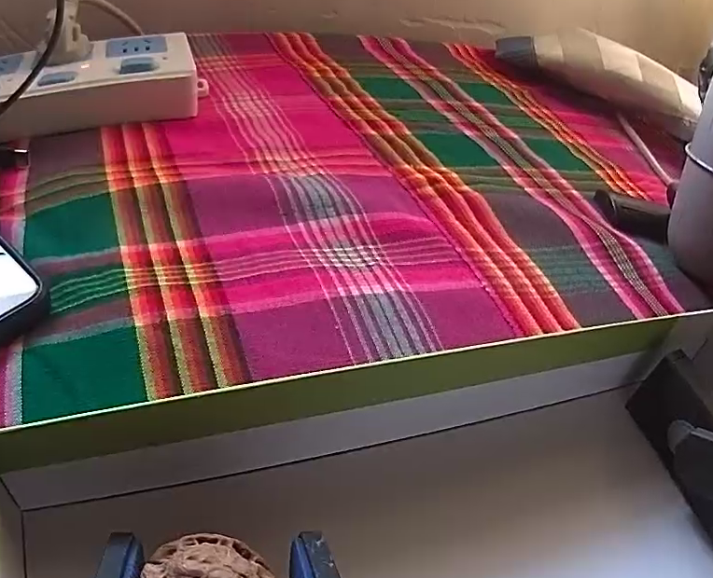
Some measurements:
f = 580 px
quick check: the spot at pixel (140, 164) or the spot at pixel (206, 52) closer to cam?
Answer:
the spot at pixel (140, 164)
quick check: the spot at pixel (279, 301) or the spot at pixel (284, 185) closer to cam?
Answer:
the spot at pixel (279, 301)
quick check: the spot at pixel (430, 279) or the spot at pixel (233, 461) closer to cam?
Answer:
the spot at pixel (233, 461)
Could you work out the distance between the spot at pixel (430, 279) and the spot at pixel (233, 461)? No need to be exact.
Answer:
11 centimetres
